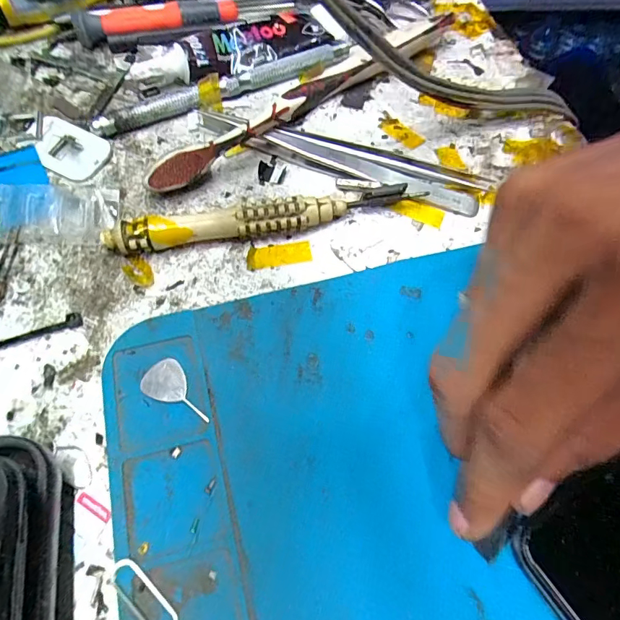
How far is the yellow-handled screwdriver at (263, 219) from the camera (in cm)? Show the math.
Edge pixels: (99, 240), (421, 197)
True size parallel to the image plane ≈ 12.9 cm
Size in the image = √((421 − 99)² + (240 − 197)²) = 325 px
Focal length ≈ 440 px
Depth = focal length × true size / size in the image = 440 × 12.9 / 325 = 17.5 cm
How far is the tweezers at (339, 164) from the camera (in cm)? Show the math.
Edge pixels: (202, 125), (476, 198)
True size parallel to the image plane ≈ 12.4 cm
Size in the image = √((476 − 202)² + (198 − 125)²) = 284 px
Depth = focal length × true size / size in the image = 440 × 12.4 / 284 = 19.2 cm
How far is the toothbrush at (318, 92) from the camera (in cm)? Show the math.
Edge pixels: (147, 186), (453, 21)
True size parallel to the image plane ≈ 16.1 cm
Size in the image = √((453 − 147)² + (186 − 21)²) = 348 px
Depth = focal length × true size / size in the image = 440 × 16.1 / 348 = 20.4 cm
